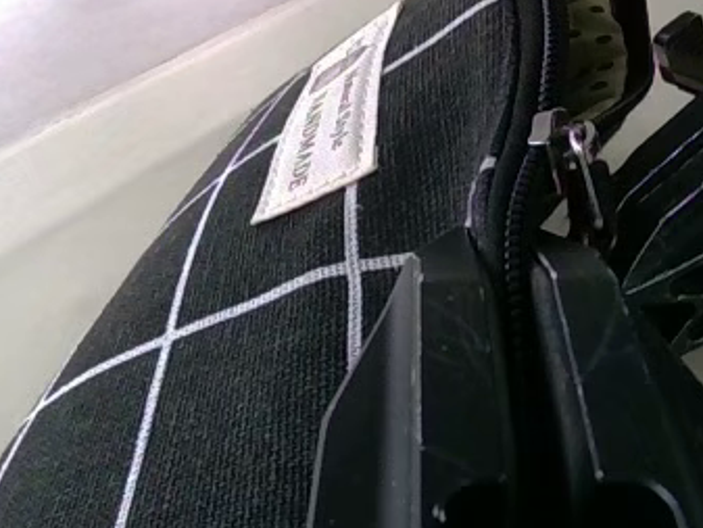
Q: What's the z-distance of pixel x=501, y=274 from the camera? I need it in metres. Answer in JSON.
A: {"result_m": 0.088}
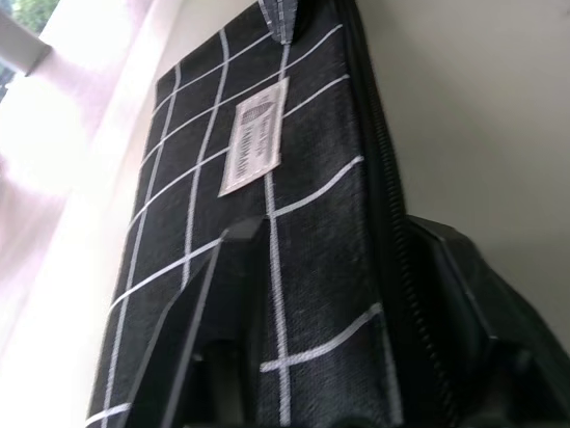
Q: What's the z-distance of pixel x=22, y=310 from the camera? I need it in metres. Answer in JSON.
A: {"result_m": 0.250}
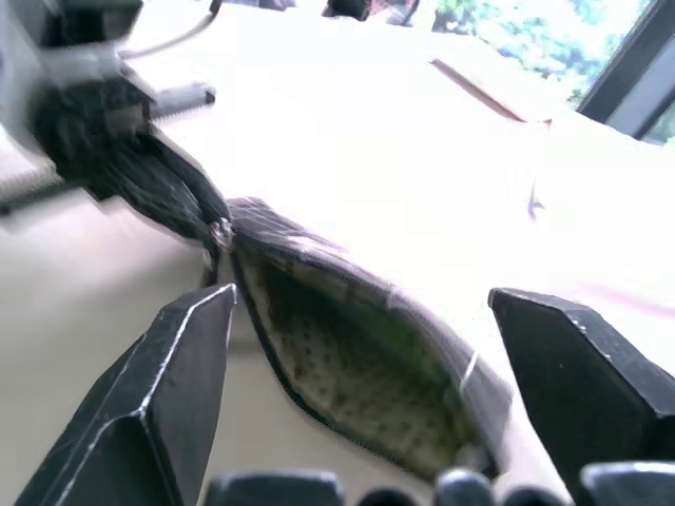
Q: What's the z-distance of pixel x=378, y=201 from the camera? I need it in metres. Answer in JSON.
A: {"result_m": 0.334}
